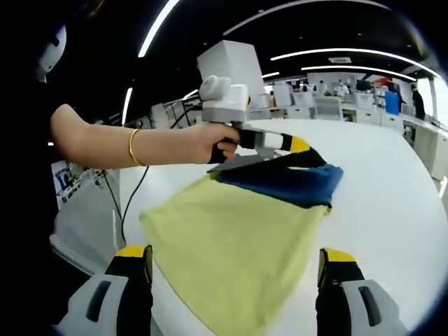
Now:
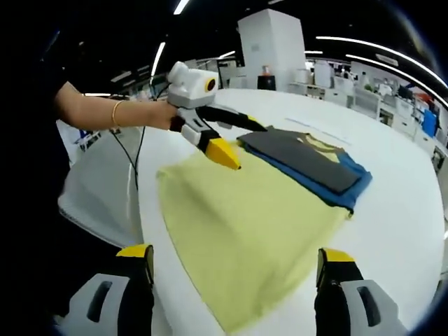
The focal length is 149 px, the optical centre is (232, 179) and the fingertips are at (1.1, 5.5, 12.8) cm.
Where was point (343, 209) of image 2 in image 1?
[320, 207]
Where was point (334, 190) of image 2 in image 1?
[307, 193]
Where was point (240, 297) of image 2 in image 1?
[239, 312]
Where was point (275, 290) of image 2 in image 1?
[272, 297]
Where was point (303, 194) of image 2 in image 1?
[278, 205]
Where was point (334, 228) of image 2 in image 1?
[314, 226]
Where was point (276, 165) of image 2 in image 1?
[248, 187]
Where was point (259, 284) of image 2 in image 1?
[255, 296]
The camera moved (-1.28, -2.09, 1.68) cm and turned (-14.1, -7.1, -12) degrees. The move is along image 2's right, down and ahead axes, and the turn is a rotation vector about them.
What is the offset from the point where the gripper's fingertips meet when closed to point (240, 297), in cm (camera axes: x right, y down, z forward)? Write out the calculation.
Same point in image 1: (239, 312)
Lens distortion: too large to triangulate
Depth by eye ≈ 13.3 cm
Right of the camera ≈ 0.9 cm
Down from the camera ≈ 13.7 cm
Offset = (right, down, depth) - fingertips = (0.9, 13.7, 13.3) - (1.1, 5.5, 12.8) = (-0.2, 8.2, 0.5) cm
Between the fingers? no
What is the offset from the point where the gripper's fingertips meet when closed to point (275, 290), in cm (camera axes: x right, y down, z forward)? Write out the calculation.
Same point in image 1: (272, 297)
Lens distortion: significant, but it mostly cancels in the depth
Corrected for the turn = (272, 297) rotated by (14.1, 7.1, 12) degrees = (266, 255)
Disparity in y = 255 - 290 = -35 px
Pixels from centre = 255 - 179 = 76 px
Depth = (focal length * move down - pixels from centre * move ahead) / disparity = (149 * (-2.09) - 76 * 1.68) / (-35) = (-311.41 - 127.68) / (-35) = -439.09 / (-35) = 12.5 cm
Right of the camera ≈ 4.7 cm
Down from the camera ≈ 12.1 cm
Offset = (right, down, depth) - fingertips = (4.7, 12.1, 12.5) - (1.1, 5.5, 12.8) = (3.6, 6.6, -0.3) cm
Between the fingers? no
